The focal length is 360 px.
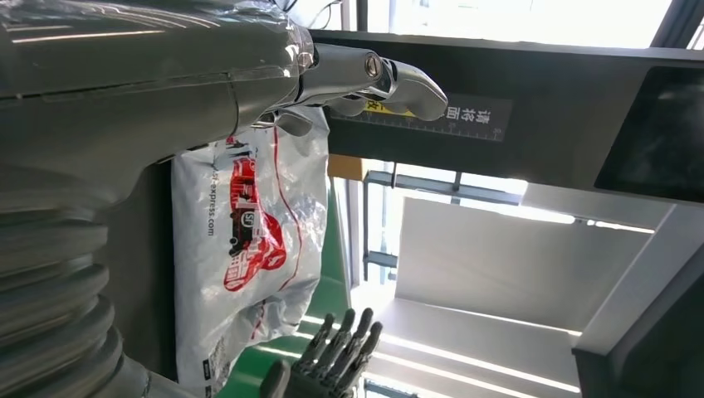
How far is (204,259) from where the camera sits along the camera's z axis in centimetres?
30.8

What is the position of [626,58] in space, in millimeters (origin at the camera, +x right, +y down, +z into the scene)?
(230, -120, 298)

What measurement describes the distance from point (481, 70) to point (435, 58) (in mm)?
45

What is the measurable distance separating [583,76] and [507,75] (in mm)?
62

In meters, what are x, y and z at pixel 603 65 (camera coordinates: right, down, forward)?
(0.216, -0.117, 0.305)

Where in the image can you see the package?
(249,249)

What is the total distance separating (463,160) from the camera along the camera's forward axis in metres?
0.39

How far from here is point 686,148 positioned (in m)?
0.32

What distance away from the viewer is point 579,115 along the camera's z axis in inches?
13.01

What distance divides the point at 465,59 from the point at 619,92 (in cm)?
13.6

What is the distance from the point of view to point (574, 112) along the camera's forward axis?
330 mm

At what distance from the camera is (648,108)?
0.31 meters

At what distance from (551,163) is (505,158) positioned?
44mm

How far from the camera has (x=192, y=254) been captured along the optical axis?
0.997 ft

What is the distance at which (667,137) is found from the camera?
319mm
